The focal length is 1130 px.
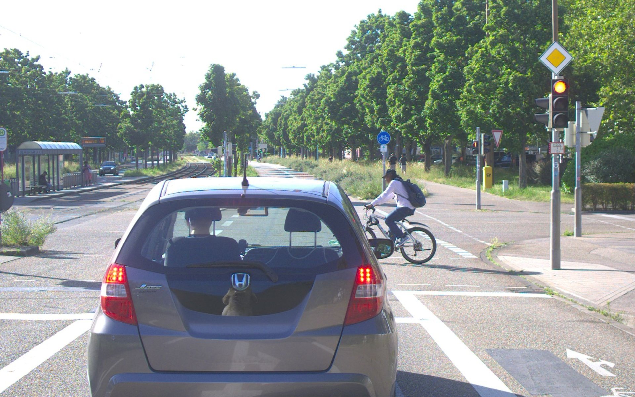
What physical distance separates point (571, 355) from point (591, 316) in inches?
124

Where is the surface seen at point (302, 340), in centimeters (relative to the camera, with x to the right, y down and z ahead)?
(-7, 73, 573)

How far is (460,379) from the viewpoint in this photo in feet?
28.9

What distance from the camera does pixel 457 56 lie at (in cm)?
6661

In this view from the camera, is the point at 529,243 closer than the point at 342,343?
No

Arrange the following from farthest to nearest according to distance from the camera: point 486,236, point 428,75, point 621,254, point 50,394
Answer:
point 428,75, point 486,236, point 621,254, point 50,394

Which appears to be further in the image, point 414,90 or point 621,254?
point 414,90

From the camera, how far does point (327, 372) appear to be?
5.72 metres

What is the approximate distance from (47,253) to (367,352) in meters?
17.5

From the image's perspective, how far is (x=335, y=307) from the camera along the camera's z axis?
572cm

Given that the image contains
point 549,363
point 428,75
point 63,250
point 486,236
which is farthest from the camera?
point 428,75

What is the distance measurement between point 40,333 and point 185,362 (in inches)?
230

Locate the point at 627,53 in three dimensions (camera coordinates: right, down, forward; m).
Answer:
(15.21, -6.84, 55.19)

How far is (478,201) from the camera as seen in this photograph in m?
49.5

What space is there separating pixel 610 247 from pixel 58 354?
16.5 metres

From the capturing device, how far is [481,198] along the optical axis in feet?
167

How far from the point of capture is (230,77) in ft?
184

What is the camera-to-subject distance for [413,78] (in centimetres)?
7643

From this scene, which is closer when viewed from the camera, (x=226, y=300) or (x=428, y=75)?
(x=226, y=300)

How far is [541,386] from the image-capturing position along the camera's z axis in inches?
340

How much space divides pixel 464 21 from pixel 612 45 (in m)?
13.2

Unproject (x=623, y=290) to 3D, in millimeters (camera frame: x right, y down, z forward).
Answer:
(4263, 1326, 15683)

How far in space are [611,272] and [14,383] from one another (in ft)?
39.7
